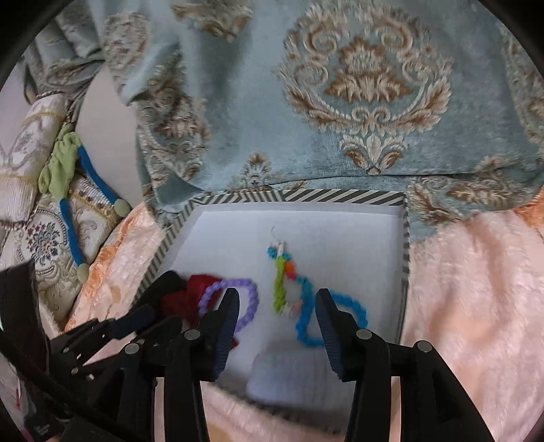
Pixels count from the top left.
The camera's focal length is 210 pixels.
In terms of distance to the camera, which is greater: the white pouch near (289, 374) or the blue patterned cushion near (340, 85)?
The blue patterned cushion
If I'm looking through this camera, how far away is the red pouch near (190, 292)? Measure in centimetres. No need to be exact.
23 cm
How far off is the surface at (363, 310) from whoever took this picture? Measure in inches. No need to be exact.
7 in
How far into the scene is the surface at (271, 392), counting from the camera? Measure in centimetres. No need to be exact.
13 cm
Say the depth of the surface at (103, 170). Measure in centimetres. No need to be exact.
55 cm
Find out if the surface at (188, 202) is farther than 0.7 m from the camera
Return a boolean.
False
